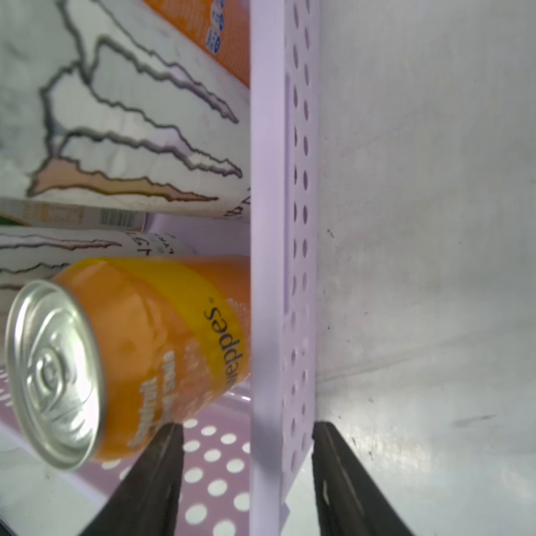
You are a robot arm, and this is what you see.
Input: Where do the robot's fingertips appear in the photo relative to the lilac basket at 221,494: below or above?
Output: above
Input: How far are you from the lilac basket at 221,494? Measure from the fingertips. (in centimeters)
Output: 6.3
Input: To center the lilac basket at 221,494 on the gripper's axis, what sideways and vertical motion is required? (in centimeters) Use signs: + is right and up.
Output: (-1.3, -5.9)
